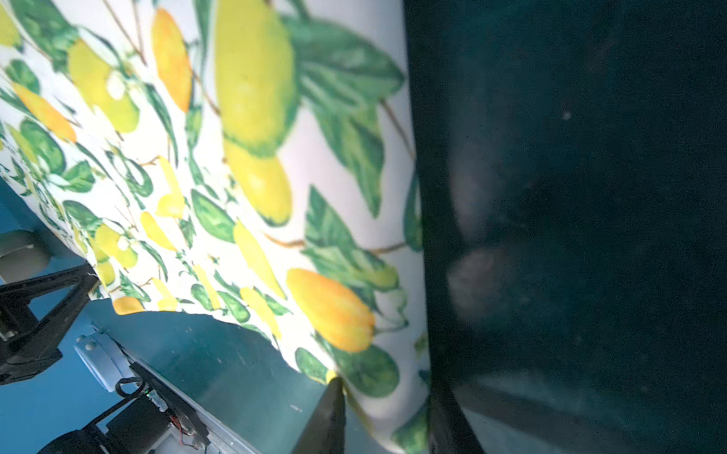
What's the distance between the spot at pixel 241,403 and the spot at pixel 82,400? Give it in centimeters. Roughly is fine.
66 cm
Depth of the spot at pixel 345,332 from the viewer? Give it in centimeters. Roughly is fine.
7 cm
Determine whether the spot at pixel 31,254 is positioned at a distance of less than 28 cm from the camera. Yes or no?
no
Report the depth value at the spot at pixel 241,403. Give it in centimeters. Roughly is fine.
23 cm
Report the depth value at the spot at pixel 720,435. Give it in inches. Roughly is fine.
2 in
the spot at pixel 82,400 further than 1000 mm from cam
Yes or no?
no
